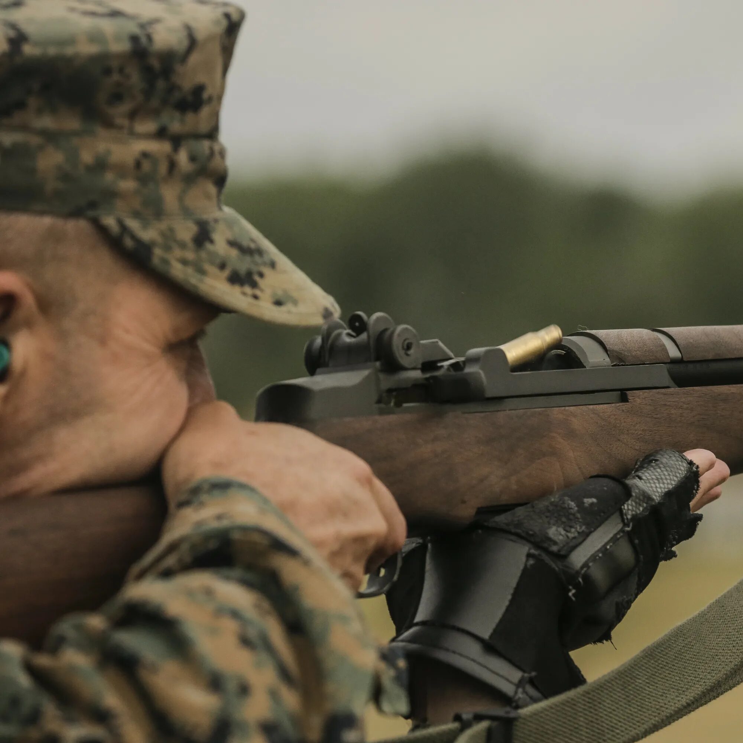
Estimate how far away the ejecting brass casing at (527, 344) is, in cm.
204.8
